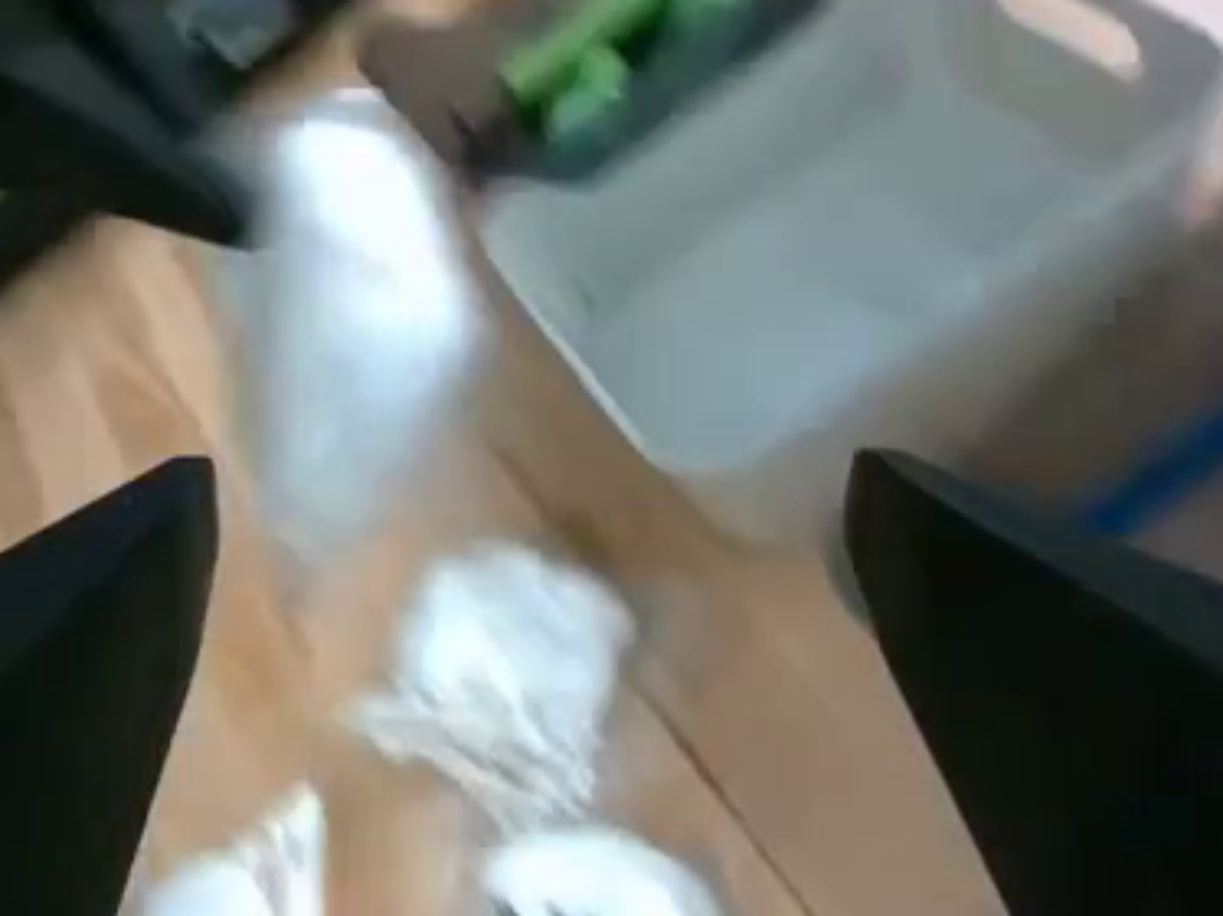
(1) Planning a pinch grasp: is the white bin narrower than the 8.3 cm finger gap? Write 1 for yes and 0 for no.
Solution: 0
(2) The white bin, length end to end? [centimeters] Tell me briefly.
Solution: That's around 21.1 cm.
